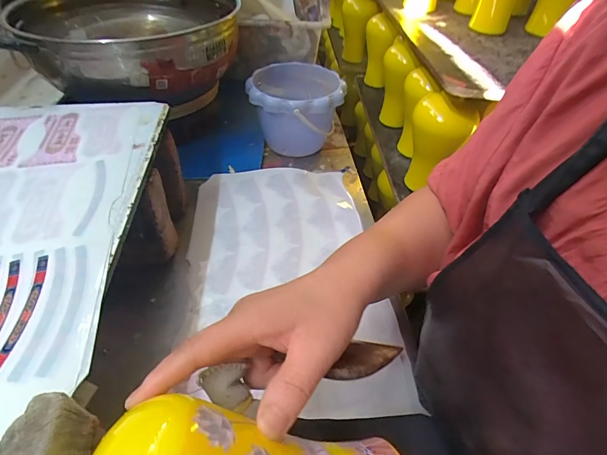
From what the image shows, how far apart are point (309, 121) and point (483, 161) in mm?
332

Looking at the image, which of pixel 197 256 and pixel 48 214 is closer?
pixel 48 214

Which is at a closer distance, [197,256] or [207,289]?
[207,289]

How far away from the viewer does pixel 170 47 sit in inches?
18.28

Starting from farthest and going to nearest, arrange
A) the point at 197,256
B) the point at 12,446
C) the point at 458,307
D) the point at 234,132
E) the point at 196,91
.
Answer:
the point at 234,132 → the point at 196,91 → the point at 197,256 → the point at 458,307 → the point at 12,446

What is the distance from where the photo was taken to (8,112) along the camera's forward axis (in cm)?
44.7

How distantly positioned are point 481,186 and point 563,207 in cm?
7.0

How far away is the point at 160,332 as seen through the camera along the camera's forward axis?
0.39m

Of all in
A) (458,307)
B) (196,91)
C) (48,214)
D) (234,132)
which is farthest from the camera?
(234,132)

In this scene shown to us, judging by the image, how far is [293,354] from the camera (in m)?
0.21

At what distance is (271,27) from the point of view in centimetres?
74.4

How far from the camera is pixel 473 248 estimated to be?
0.868 ft

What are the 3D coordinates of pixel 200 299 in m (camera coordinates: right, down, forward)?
(-0.118, 0.083, 0.418)

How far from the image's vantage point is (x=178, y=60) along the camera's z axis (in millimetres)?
486

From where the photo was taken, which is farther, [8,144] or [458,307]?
[8,144]

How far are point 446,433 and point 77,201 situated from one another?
1.165 ft

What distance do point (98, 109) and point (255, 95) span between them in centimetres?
21.1

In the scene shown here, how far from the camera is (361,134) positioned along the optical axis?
3.803ft

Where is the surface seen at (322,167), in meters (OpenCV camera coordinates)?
(0.031, -0.100, 0.609)

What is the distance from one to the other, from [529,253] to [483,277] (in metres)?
0.04

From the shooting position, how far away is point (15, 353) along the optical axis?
0.24 m

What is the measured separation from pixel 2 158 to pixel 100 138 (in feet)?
0.31

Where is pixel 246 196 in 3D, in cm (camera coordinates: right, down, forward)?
(-8.5, -4.6, 54.2)
